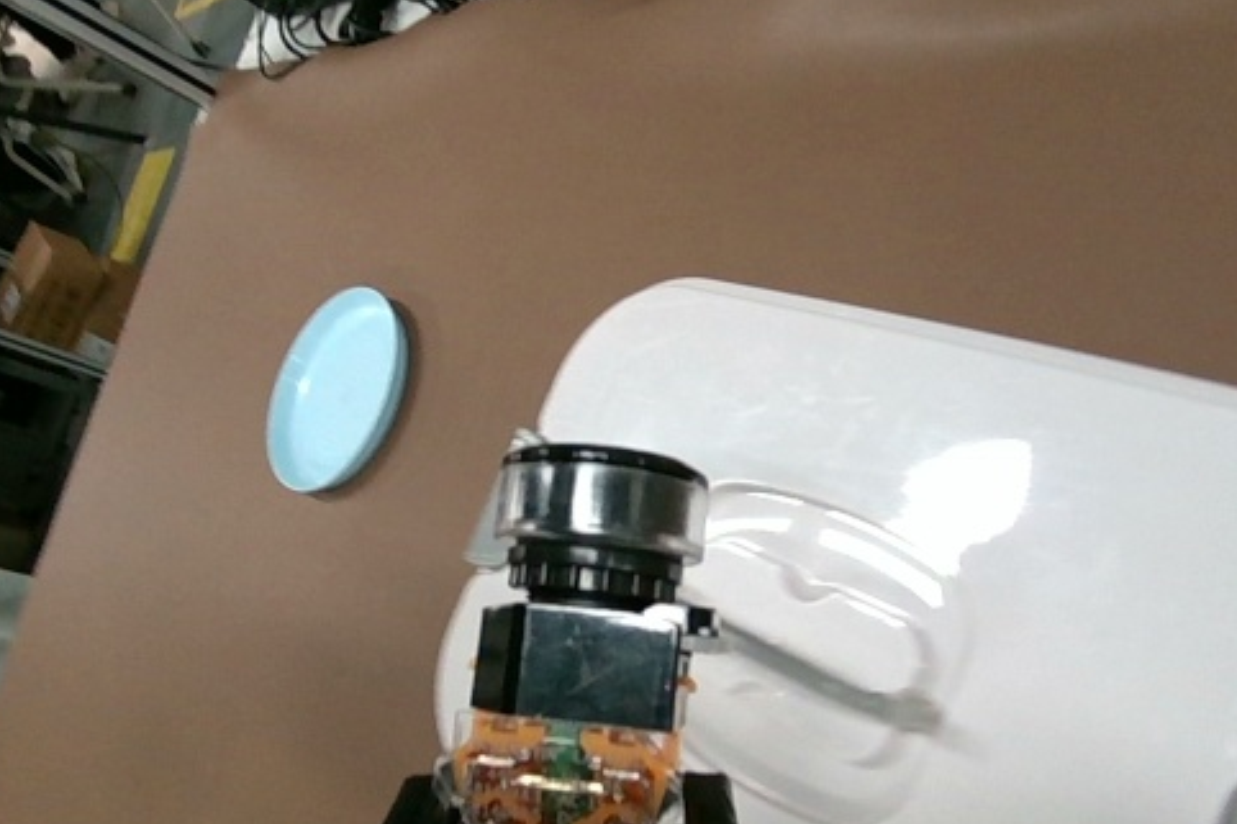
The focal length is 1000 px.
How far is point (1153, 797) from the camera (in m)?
0.253
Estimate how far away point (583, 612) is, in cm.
15.0
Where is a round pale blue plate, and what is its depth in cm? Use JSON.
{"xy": [342, 383], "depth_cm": 85.6}
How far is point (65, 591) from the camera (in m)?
1.171
